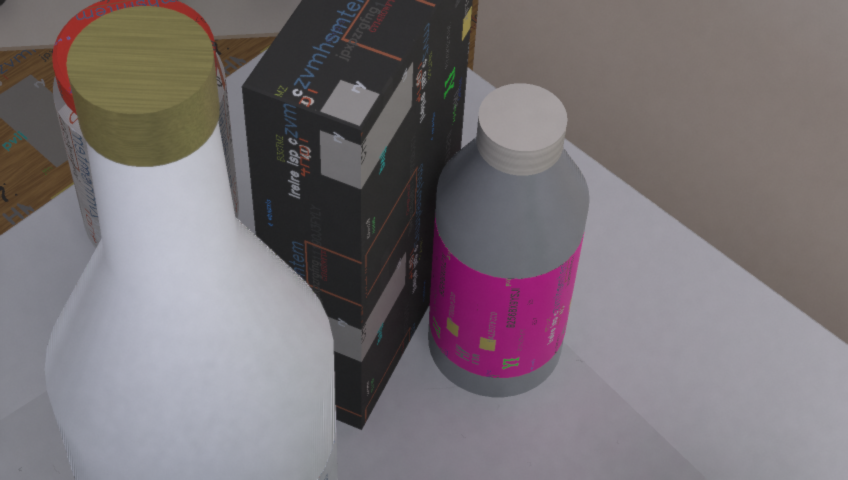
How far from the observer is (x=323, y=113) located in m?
0.471

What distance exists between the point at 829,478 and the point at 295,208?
0.799ft

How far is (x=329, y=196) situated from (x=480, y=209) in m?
0.066

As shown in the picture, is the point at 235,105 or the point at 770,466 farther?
the point at 235,105

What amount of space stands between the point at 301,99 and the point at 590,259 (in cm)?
22.8

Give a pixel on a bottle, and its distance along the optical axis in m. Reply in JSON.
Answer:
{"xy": [179, 285], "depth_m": 0.364}

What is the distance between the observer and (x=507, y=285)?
56.3cm

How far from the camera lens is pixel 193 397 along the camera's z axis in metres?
0.382

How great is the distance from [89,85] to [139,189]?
0.090ft

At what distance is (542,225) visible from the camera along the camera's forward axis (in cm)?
54.5

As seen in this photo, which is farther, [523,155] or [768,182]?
[768,182]

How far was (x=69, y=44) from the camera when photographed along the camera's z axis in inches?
23.15

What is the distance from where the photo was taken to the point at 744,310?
2.150 feet

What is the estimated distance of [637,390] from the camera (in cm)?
63.1

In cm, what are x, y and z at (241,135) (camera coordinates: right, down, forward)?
(-8.1, -4.7, 70.2)

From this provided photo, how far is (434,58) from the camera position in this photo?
51.8cm

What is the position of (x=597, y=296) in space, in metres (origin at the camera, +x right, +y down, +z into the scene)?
(0.072, 0.024, 0.657)

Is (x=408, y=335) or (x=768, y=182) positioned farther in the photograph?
(x=768, y=182)
